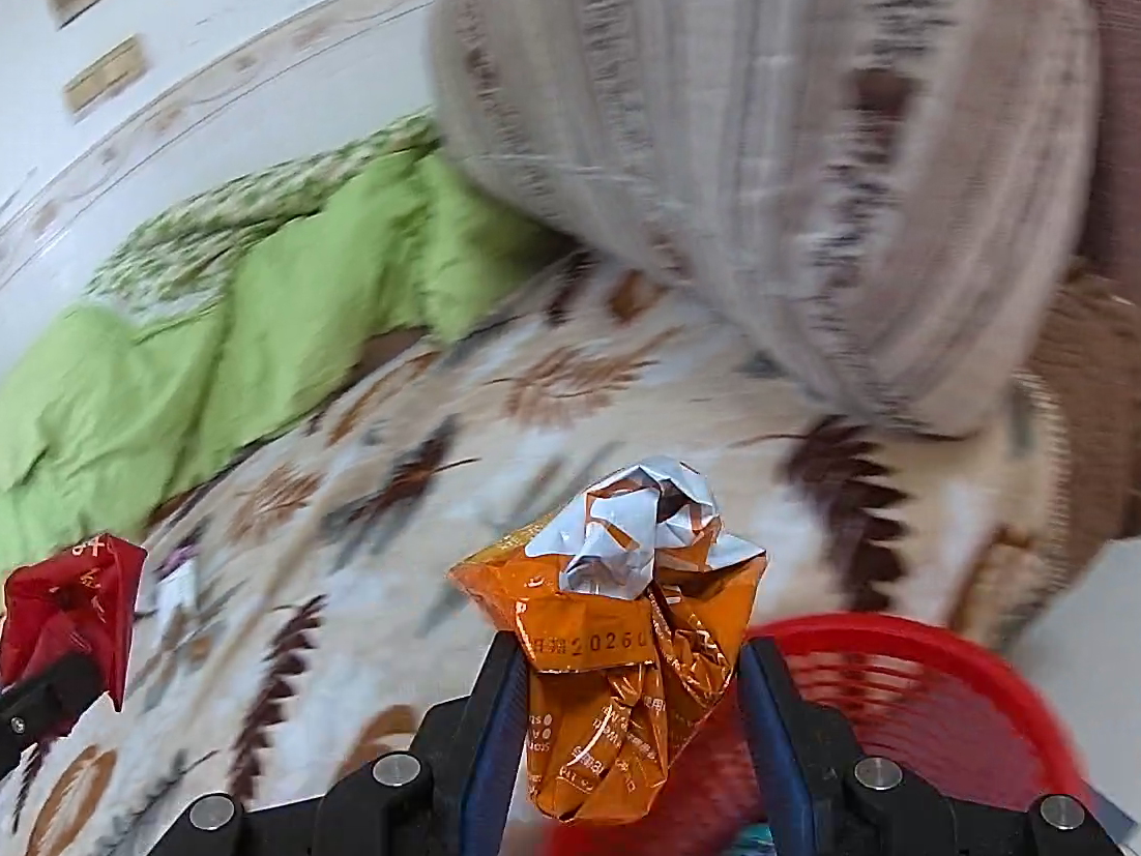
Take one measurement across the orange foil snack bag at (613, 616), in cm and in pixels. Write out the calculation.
Real size ≈ 5.2 cm
Edge pixels: (554, 514), (687, 743)
Size in pixels = √((687 - 554)² + (743 - 514)²) = 265 px
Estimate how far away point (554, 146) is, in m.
0.536
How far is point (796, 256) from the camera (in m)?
0.280
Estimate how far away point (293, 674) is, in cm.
36.5
